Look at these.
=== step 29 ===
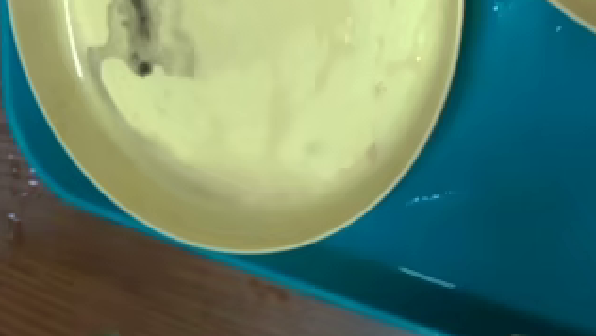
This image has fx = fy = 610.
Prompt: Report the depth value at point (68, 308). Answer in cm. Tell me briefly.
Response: Depth: 31.8 cm.

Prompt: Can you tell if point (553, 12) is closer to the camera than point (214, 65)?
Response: Yes.

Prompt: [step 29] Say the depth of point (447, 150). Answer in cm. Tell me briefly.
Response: 20.8 cm or so.

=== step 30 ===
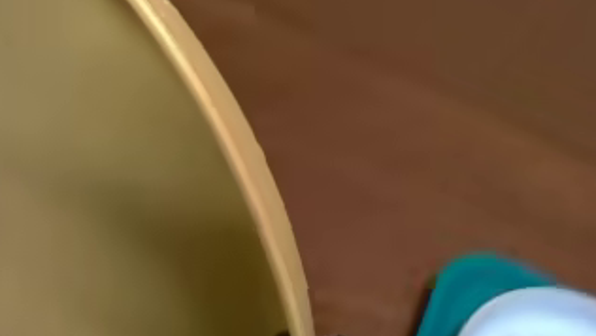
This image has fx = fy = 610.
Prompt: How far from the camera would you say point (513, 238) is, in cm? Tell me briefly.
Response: 44.8 cm.

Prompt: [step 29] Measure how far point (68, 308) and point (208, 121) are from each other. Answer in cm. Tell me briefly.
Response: About 14.1 cm.

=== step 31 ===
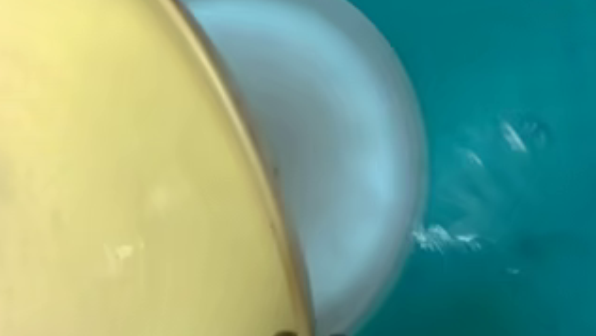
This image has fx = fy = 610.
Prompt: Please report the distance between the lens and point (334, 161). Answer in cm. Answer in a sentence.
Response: I'd estimate 26.7 cm.

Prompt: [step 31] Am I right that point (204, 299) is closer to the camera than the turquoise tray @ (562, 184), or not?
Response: Yes.

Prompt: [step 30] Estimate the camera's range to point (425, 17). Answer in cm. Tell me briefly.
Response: 53.5 cm or so.

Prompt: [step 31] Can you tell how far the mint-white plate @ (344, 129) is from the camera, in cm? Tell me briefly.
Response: Roughly 26.7 cm from the viewpoint.

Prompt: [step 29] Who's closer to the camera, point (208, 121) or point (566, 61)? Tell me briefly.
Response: point (566, 61)

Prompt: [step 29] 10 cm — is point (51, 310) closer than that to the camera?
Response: No.

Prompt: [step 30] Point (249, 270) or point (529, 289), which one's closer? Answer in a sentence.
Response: It's point (249, 270).

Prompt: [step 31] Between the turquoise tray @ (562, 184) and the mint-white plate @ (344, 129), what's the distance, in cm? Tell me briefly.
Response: About 9.3 cm, straight-line.

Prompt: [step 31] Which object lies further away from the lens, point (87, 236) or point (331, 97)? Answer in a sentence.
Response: Point (331, 97) sits farther back.

